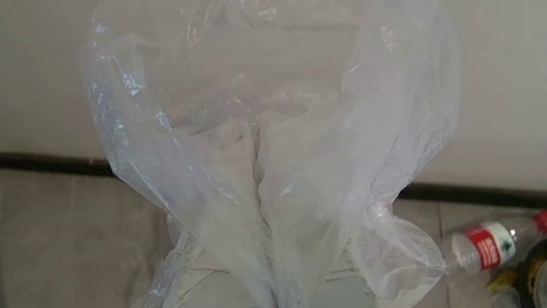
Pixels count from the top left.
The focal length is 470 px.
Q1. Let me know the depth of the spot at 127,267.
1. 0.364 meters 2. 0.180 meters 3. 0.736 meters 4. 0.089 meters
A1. 3

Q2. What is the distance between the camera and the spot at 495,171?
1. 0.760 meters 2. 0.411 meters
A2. 1

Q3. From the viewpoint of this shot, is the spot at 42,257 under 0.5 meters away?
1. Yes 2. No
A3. 2

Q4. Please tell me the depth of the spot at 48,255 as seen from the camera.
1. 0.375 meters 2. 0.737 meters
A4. 2

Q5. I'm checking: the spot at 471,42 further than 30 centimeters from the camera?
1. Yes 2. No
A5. 1

